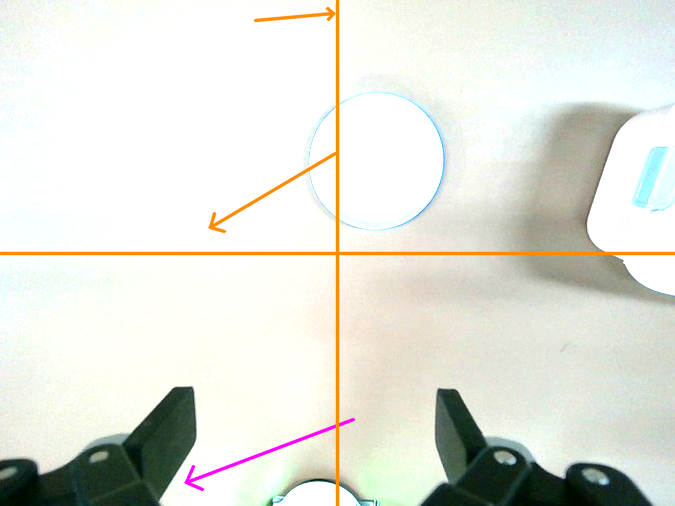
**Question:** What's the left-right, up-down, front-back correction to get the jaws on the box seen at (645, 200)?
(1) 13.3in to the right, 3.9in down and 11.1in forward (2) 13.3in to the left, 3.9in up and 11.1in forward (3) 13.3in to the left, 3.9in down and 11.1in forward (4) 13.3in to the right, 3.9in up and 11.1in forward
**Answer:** (4)

